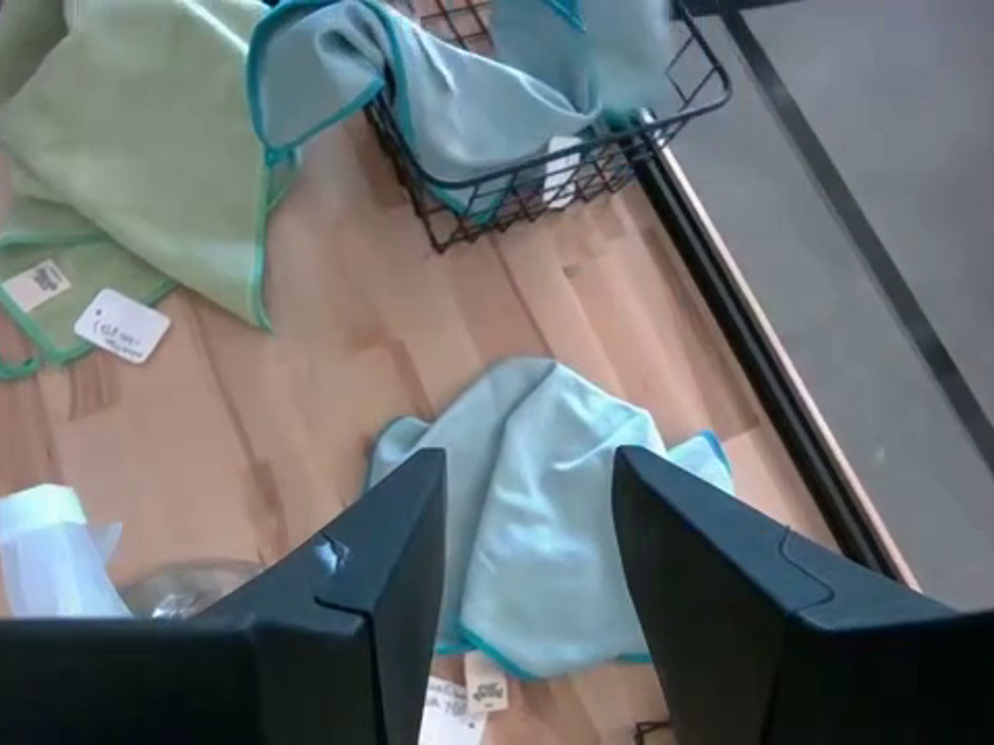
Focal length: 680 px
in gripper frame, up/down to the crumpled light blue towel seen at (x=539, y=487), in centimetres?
Around 16.4 cm down, I think.
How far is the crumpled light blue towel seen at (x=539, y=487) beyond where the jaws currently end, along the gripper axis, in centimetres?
I'd say 27.6 cm.
